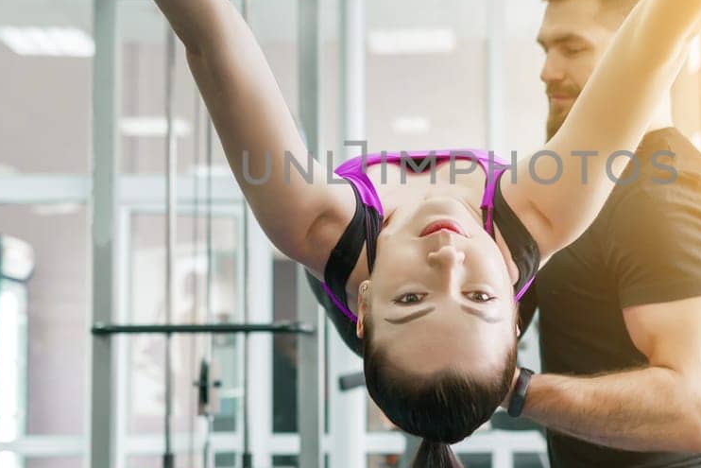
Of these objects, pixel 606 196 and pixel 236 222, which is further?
pixel 236 222

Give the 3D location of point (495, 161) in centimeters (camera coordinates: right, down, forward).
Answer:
(18, -9, 142)

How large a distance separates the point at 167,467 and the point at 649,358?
1829mm

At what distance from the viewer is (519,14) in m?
6.64

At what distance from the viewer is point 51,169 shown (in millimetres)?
6630

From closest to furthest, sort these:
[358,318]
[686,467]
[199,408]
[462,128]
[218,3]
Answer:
1. [218,3]
2. [358,318]
3. [686,467]
4. [199,408]
5. [462,128]

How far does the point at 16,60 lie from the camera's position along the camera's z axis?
6971 millimetres

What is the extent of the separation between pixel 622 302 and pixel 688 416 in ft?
0.72

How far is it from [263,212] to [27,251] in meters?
5.75

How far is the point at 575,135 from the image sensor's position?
48.0 inches

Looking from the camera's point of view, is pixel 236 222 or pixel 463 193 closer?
pixel 463 193

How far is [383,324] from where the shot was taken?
1124 mm

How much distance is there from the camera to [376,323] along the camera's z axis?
3.71 ft

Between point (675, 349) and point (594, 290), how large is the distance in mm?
197

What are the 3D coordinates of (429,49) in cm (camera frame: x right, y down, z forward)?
(45, -105, 674)

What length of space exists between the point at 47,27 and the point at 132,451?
2.54 m

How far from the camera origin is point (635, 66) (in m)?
1.14

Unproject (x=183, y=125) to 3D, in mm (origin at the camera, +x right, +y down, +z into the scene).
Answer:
(-1033, -682, 7501)

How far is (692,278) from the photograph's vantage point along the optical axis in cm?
136

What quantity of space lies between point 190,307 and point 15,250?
992 mm

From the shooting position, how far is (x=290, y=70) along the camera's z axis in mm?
6916

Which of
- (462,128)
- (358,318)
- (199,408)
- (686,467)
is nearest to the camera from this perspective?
(358,318)
